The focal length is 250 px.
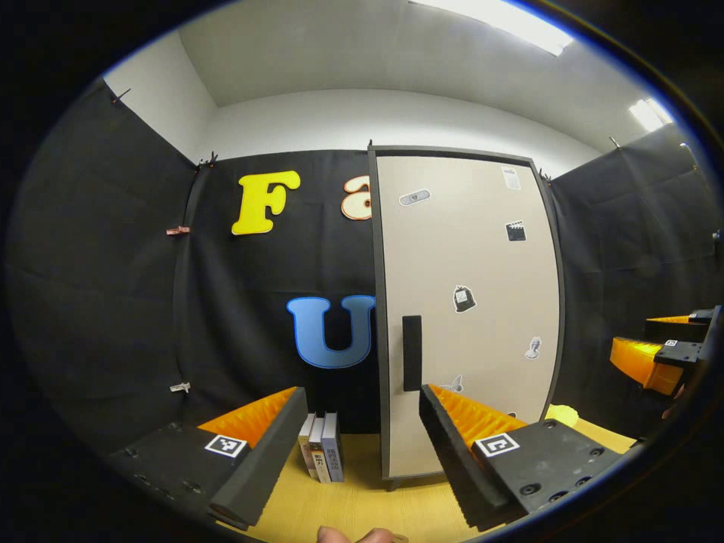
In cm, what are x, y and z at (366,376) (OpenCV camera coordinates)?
(1.7, 42.3, 78.1)

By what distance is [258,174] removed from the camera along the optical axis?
2.922ft

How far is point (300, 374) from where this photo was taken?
769 mm

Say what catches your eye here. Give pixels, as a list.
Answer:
- small pale yellow coaster (563,414)
- light wooden tabletop (363,498)

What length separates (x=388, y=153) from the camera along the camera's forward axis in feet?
1.43

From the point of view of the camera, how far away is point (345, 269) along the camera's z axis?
2.784 feet

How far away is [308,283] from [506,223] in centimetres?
65.5

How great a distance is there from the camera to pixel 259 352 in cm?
77.1

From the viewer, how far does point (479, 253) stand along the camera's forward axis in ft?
1.25

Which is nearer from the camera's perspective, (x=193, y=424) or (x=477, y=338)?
(x=477, y=338)

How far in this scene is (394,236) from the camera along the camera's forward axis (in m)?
0.40

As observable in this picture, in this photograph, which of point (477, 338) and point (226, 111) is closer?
point (477, 338)

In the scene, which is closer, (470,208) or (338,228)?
(470,208)

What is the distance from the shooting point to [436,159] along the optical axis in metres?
0.42

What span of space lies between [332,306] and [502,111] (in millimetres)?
1600

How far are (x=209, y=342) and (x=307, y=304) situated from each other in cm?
43.6

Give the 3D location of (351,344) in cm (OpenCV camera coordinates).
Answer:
(-3.5, 28.4, 79.5)

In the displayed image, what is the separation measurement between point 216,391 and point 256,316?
40.6 cm
